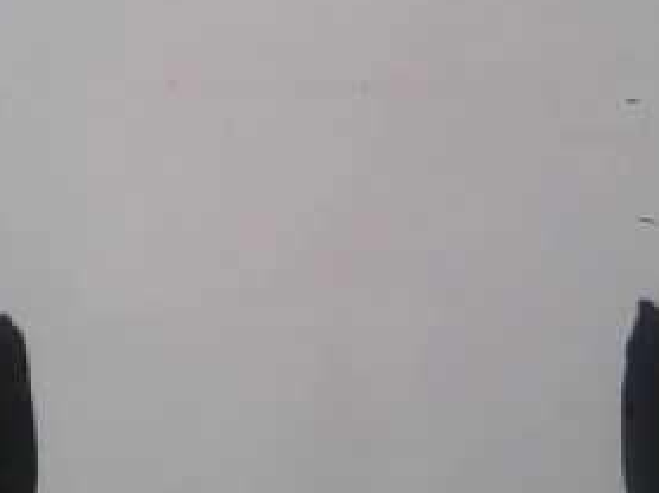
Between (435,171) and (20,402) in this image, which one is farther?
(435,171)

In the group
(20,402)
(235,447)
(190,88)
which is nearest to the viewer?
(20,402)

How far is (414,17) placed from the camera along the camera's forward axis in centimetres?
35.7

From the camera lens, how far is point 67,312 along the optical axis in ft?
0.90

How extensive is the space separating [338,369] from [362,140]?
0.246 feet

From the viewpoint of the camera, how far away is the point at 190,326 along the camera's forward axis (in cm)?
27.4

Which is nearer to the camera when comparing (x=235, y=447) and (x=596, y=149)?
(x=235, y=447)

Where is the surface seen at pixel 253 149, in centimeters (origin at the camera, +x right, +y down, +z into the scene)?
(-2.0, -2.6, 31.2)

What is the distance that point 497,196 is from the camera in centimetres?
31.0

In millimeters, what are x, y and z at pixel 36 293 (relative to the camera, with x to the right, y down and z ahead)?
(-69, 11, 276)

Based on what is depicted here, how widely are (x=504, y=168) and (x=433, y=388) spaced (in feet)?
0.25

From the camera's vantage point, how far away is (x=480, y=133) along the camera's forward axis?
32.5 centimetres

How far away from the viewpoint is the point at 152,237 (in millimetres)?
289

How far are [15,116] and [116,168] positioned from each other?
0.03 metres

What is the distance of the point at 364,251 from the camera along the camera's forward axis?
29.4cm

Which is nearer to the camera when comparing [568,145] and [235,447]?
[235,447]

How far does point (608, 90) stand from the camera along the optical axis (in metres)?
0.34

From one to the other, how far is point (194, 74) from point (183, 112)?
0.053 ft

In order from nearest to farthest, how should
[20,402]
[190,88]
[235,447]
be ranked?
[20,402]
[235,447]
[190,88]

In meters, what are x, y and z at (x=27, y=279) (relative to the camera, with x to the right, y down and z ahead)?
(-0.072, 0.008, 0.278)

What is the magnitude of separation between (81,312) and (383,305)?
7.1cm

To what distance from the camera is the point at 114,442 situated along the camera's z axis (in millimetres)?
254

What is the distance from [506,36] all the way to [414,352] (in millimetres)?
124
